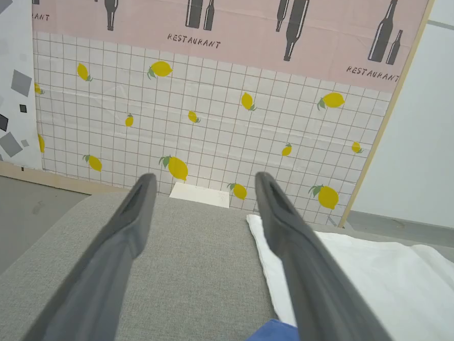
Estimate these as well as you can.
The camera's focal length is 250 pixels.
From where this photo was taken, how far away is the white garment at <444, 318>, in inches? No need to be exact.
Along the camera's viewing axis, the white garment at <444, 318> is 11 inches out.
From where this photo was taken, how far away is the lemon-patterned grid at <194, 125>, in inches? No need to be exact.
Along the camera's viewing axis, the lemon-patterned grid at <194, 125> is 37 inches out.
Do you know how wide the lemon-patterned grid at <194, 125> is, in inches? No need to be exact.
Width-wise, the lemon-patterned grid at <194, 125> comes in at 19 inches.
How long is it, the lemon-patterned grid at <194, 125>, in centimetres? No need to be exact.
Taking its longest dimension, the lemon-patterned grid at <194, 125> measures about 126 centimetres.
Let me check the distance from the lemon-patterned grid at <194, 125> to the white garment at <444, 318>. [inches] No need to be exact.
The 3D distance between the lemon-patterned grid at <194, 125> and the white garment at <444, 318> comes to 31 inches.
